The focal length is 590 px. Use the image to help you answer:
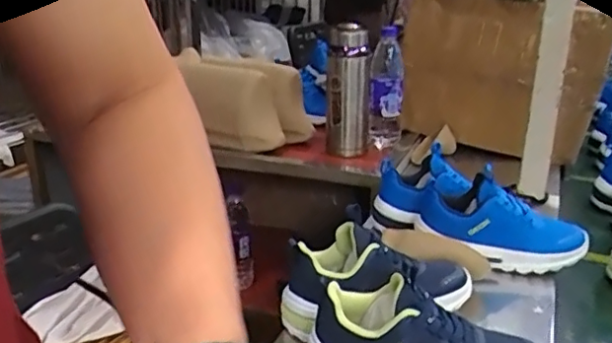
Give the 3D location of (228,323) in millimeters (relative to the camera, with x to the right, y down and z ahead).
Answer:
(-33, 66, 254)

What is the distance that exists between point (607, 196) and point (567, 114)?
0.222m

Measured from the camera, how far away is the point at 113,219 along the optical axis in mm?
281

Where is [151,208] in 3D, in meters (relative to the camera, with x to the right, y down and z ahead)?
(-0.074, 0.018, 0.281)

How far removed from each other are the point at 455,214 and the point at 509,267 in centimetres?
9.3

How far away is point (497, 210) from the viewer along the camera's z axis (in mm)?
750

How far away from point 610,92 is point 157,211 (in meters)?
1.529

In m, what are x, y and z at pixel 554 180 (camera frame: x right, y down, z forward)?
(0.443, 0.017, 1.053)

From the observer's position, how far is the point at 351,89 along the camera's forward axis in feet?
3.445

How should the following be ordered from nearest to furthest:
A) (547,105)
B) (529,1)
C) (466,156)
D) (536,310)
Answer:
(536,310) < (547,105) < (529,1) < (466,156)

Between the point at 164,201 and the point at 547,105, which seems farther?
the point at 547,105

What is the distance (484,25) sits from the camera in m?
1.132

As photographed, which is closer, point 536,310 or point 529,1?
point 536,310

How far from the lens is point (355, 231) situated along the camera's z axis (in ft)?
1.983

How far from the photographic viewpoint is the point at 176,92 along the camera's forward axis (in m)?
0.322

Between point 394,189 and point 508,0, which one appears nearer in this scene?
point 394,189

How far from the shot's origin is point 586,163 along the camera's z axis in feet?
4.272

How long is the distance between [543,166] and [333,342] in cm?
57.9

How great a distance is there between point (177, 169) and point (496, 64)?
3.012 feet

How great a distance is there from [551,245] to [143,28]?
1.976 ft

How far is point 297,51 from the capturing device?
209.0cm

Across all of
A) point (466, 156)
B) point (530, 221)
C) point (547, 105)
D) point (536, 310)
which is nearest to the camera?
point (536, 310)

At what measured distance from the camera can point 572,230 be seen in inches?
32.18
